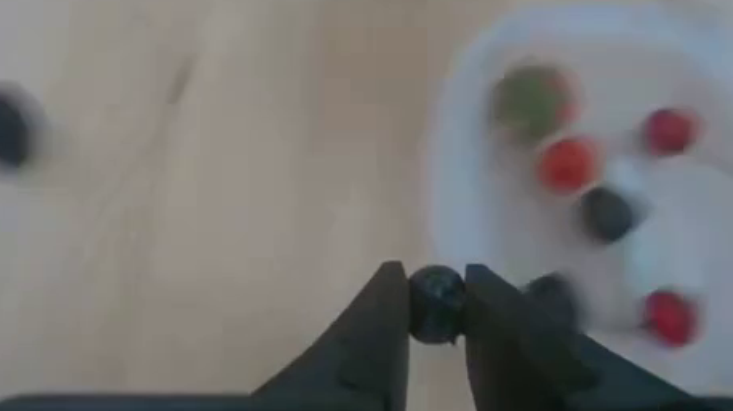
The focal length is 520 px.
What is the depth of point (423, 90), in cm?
22.8
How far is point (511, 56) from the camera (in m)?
0.245
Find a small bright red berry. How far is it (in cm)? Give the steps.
Location: (672, 311)
Opposite edges: (672, 290), (672, 346)
Size in the image = 346 - 290 = 56 px
Physical size ~ 2.4 cm
Distance from the camera = focal length * physical size / size in the image = 520 * 2.4 / 56 = 22.3 cm
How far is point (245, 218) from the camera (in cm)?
19.3
